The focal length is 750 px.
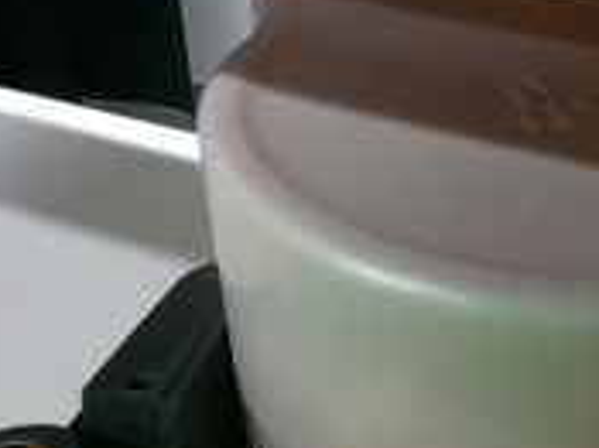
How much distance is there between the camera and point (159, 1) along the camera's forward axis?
5.865 feet

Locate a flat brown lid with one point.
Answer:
(590,100)

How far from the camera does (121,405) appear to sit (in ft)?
0.232

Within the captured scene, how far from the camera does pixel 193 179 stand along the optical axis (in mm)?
283

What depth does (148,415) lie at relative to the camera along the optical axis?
7.0 cm

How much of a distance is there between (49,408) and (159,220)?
0.269ft

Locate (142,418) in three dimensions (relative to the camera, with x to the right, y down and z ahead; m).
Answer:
(-0.014, 0.018, 0.070)

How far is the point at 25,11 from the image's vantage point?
1.595 metres

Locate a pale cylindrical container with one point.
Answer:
(521,357)

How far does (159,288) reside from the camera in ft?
0.770

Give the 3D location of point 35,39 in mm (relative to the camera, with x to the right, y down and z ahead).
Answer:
(-524, -375, 1635)

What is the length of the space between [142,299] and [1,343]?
0.039 meters

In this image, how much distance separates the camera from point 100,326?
0.224m

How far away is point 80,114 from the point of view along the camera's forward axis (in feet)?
1.077
